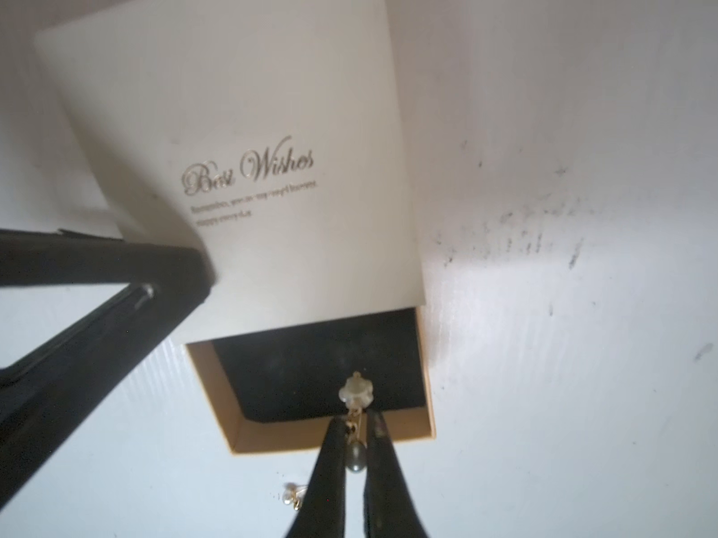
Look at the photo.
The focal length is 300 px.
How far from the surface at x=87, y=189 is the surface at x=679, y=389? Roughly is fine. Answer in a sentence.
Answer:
The Euclidean distance from the surface at x=679, y=389 to the surface at x=87, y=189 measures 276 millimetres.
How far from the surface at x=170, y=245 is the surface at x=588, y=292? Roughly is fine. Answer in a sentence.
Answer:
The Euclidean distance from the surface at x=588, y=292 to the surface at x=170, y=245 measures 160 millimetres.
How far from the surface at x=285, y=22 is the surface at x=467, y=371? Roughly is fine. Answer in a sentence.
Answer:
The Euclidean distance from the surface at x=467, y=371 to the surface at x=285, y=22 measures 144 millimetres.
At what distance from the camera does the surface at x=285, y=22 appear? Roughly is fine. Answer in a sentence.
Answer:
Seen from the camera, the surface at x=285, y=22 lies at a depth of 73 millimetres.
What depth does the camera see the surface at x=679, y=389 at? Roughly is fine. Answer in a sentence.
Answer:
The distance from the camera to the surface at x=679, y=389 is 151 millimetres.
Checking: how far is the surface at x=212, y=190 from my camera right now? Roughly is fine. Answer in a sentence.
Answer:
In camera coordinates, the surface at x=212, y=190 has a depth of 86 millimetres.
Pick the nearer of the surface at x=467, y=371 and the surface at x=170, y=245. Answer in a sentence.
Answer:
When the surface at x=467, y=371 and the surface at x=170, y=245 are compared by distance to the camera, the closer is the surface at x=170, y=245.
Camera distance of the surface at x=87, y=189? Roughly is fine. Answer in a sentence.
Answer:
The surface at x=87, y=189 sits 116 millimetres from the camera.
